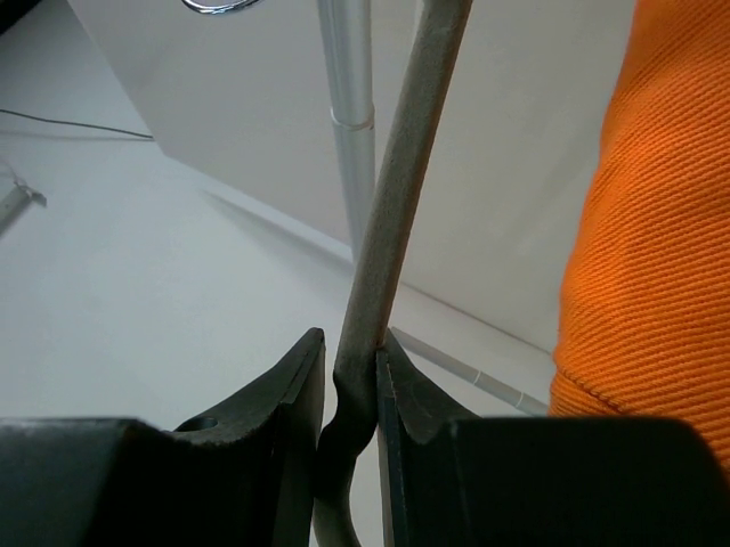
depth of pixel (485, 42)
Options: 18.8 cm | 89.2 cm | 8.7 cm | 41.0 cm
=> 41.0 cm
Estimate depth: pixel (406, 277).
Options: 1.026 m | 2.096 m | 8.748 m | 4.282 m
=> 1.026 m
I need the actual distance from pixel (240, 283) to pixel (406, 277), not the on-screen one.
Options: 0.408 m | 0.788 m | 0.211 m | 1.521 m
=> 0.408 m
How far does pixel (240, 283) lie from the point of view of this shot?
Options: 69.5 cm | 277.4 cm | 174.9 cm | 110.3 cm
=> 110.3 cm
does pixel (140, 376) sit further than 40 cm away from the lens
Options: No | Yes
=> Yes
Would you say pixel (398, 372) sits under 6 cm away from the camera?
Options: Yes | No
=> No
